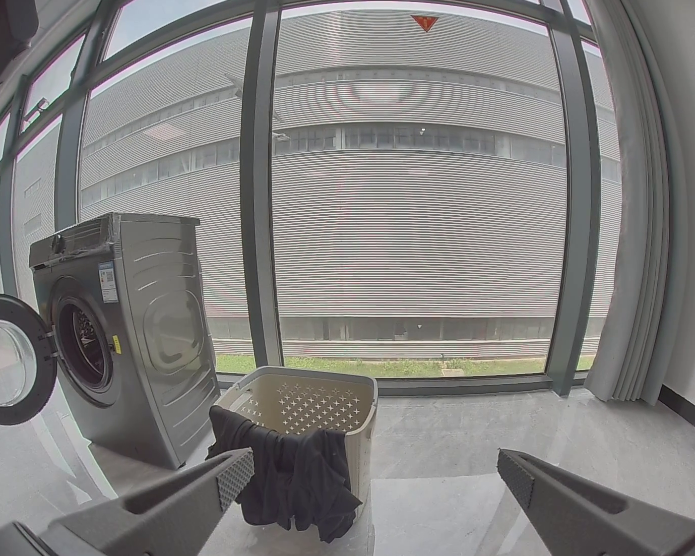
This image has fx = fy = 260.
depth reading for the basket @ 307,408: 28.9in
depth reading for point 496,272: 44.0in
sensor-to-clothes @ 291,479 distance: 17.4in
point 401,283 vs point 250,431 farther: point 401,283
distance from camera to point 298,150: 44.7in
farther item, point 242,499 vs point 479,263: point 479,263
